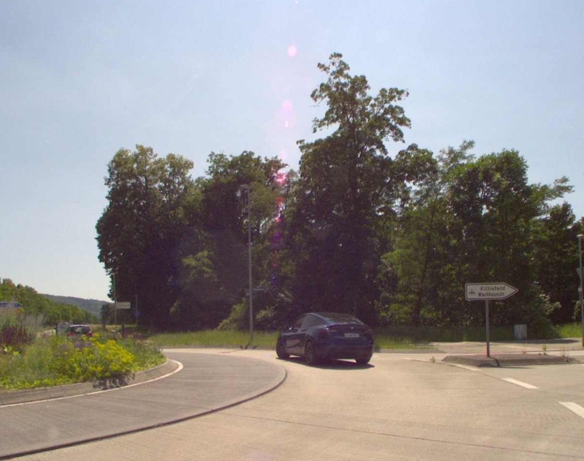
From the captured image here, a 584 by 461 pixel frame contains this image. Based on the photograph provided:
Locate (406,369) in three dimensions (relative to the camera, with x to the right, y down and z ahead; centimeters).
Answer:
(311, 374, 1271)

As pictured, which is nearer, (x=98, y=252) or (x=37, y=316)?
(x=37, y=316)

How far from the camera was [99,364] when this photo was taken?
9.31 metres

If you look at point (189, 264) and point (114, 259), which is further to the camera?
point (114, 259)

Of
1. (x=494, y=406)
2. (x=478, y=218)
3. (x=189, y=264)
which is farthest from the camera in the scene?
(x=189, y=264)

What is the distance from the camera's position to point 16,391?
7458mm

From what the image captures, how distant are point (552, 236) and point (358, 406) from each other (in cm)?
4833

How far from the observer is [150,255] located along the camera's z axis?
179 ft

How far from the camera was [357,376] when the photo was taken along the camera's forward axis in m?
11.1

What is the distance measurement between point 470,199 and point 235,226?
3053 cm

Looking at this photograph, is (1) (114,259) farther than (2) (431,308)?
Yes

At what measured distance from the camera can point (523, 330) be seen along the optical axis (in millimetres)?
27566

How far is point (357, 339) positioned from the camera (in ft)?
43.6

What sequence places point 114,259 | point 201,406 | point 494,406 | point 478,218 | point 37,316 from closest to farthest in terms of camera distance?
point 201,406 → point 494,406 → point 37,316 → point 478,218 → point 114,259

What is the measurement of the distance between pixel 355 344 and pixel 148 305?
47496 mm

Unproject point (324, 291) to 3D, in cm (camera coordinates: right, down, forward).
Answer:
(231, 448, 3455)

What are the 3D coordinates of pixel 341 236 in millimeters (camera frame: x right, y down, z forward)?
(3364, 505, 33415)

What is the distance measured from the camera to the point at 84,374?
29.8 ft

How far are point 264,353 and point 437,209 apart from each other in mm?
23713

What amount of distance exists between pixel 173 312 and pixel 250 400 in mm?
40106

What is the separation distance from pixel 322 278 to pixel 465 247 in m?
10.0

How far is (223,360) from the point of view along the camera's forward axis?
15.0m

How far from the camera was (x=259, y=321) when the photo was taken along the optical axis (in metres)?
37.0
